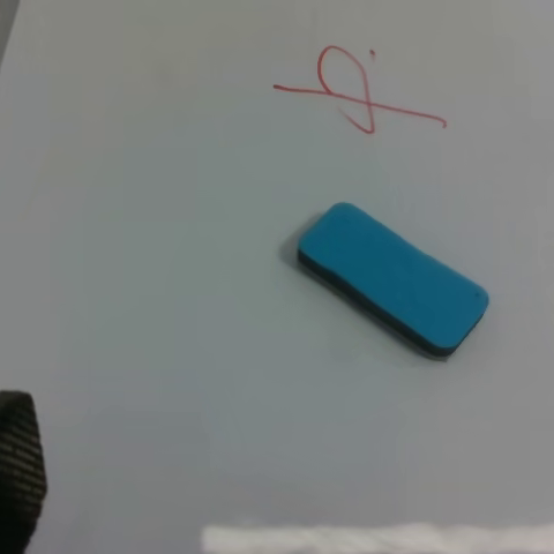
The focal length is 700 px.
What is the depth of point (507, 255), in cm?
43.0
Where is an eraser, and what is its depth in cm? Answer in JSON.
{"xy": [411, 291], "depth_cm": 39.7}
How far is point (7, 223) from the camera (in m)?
0.42
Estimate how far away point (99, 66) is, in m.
0.48
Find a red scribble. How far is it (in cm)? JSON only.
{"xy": [326, 91], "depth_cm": 47.6}
